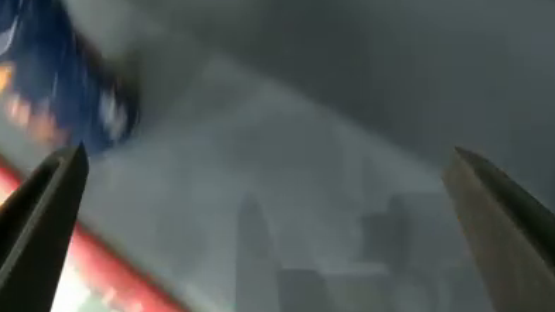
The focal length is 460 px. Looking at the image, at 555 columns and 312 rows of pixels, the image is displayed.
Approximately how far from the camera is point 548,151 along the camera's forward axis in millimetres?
283

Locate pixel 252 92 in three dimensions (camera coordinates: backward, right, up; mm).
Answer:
(-311, -18, 42)

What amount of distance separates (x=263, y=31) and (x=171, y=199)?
13.8 cm

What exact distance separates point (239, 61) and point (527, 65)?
185mm

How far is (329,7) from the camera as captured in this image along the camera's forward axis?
33.7 centimetres

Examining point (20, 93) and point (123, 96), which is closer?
point (20, 93)

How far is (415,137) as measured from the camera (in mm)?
292

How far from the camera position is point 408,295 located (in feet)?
0.817

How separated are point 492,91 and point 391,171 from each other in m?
0.085

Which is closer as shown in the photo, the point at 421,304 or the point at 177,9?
the point at 421,304

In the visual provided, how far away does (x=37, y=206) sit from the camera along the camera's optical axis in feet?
0.295

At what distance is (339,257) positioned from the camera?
260mm

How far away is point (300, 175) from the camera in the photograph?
0.928ft

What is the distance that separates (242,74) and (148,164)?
89mm

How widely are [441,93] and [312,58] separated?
0.282 ft

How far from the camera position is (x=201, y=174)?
0.285 m

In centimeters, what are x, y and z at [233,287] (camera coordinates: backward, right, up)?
(-25.3, -2.5, -7.4)

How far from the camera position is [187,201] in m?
0.278

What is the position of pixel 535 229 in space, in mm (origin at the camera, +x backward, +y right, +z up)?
(-98, 52, -15)

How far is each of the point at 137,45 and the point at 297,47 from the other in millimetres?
115
